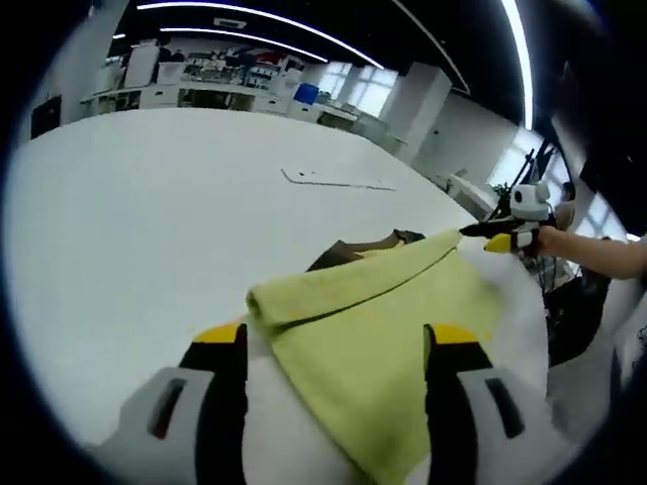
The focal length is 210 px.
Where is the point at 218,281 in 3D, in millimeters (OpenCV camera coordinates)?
(-94, 37, 156)

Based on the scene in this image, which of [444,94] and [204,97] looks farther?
[444,94]

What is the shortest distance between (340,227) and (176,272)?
0.679 ft

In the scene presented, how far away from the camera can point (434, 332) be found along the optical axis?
0.298 ft

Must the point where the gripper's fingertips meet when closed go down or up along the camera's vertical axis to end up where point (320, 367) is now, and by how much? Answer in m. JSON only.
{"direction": "down", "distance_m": 0.038}

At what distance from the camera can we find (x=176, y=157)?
10.83 inches

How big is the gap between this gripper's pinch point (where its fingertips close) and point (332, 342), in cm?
3.3

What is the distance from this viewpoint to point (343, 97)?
5575 mm

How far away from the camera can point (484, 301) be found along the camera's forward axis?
0.905 ft

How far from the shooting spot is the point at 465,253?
404 mm

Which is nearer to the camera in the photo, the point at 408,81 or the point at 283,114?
the point at 283,114

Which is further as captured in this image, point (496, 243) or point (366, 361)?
point (496, 243)

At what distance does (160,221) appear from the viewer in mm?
170

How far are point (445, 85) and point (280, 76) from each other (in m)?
3.839

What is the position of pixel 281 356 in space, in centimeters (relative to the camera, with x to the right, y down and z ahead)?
(-3.5, 8.1, 12.6)

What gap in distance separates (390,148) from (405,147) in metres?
0.649

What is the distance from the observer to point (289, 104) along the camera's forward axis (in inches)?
77.21

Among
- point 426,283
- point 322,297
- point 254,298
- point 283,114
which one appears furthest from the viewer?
point 283,114

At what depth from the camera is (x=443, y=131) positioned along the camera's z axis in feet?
14.209

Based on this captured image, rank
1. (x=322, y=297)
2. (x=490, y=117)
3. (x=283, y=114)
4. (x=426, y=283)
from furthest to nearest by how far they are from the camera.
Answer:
1. (x=490, y=117)
2. (x=283, y=114)
3. (x=426, y=283)
4. (x=322, y=297)

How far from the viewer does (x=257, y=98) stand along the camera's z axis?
1.722 m

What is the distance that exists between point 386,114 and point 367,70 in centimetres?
226.2

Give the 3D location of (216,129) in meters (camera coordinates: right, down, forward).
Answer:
(-0.298, -0.275, 0.439)

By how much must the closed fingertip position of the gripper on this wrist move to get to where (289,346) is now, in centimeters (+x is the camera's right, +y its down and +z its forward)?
(-2.7, 2.5, 0.7)

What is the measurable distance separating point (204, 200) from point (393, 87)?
5.902m

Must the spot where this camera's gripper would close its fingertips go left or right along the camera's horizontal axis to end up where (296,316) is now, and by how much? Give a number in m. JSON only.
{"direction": "left", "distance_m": 0.023}

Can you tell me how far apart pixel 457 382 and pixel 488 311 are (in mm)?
299
